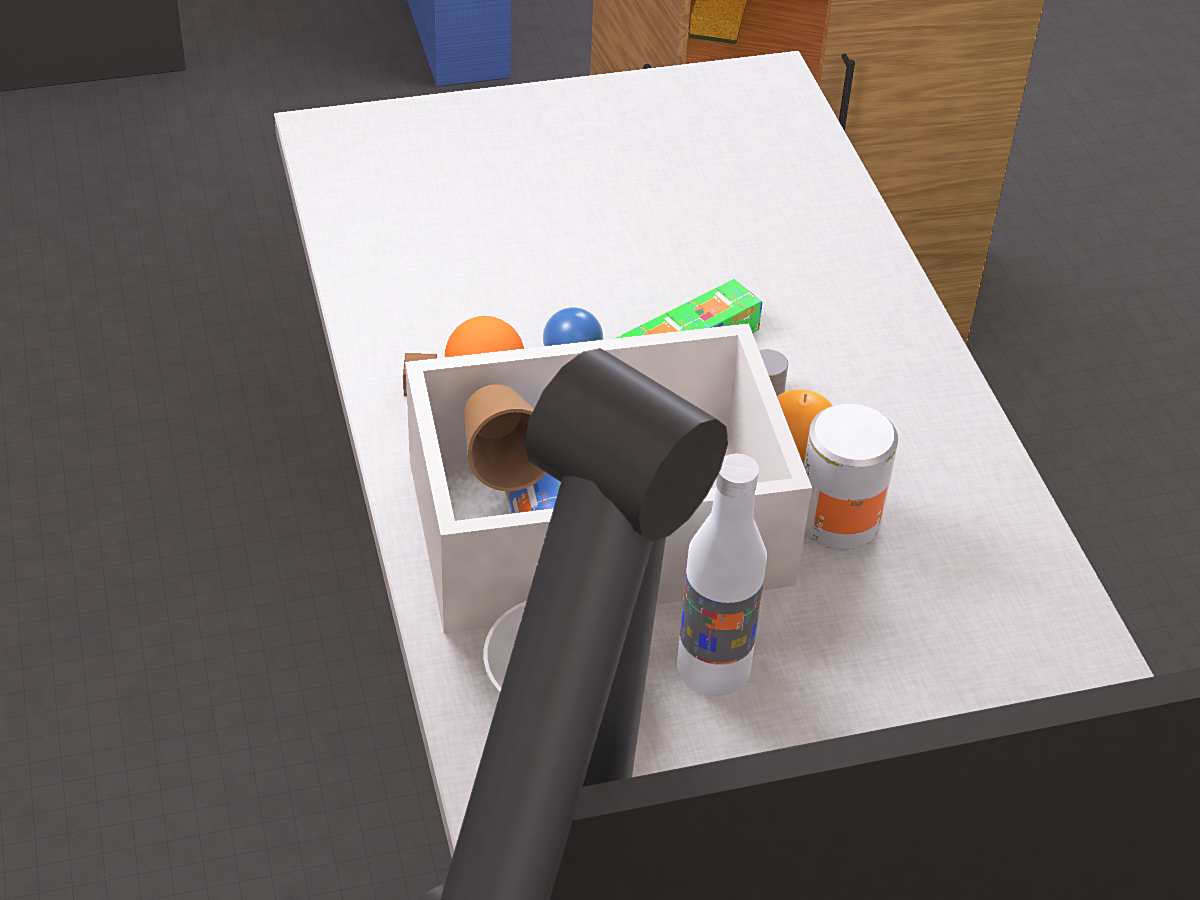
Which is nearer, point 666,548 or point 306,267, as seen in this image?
point 666,548

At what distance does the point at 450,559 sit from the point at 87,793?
121.0cm

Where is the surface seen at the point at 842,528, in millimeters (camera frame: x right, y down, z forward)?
(206, 67, 1700)

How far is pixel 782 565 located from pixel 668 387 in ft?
0.653

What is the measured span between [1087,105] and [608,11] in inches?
48.16

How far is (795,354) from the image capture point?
1.898 meters

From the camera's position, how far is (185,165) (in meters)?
3.532

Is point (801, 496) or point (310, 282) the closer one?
point (801, 496)

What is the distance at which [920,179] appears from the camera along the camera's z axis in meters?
2.989

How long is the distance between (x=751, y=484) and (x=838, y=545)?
0.278 meters

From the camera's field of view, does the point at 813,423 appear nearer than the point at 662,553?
No

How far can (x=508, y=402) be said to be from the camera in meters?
1.640

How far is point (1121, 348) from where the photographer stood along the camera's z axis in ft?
10.773

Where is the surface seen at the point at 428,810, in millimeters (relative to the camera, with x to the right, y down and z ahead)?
(-222, 467, 2599)

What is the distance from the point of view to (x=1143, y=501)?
304.0 cm

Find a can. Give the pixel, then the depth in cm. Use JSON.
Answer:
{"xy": [848, 474], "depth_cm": 165.4}

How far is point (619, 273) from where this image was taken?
1971 mm

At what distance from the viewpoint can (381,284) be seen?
1.946m
